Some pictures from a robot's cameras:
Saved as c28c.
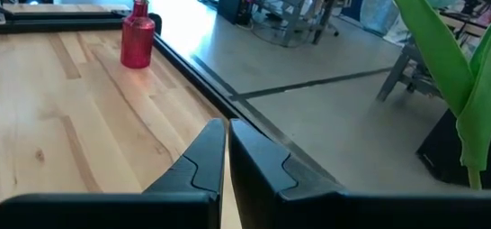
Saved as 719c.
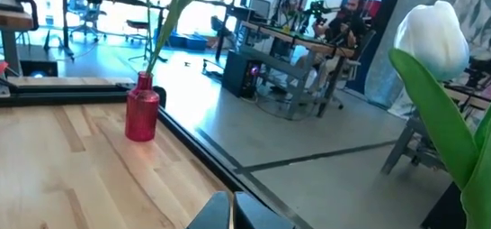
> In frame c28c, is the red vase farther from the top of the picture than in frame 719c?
no
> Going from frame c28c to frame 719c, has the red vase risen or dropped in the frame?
dropped
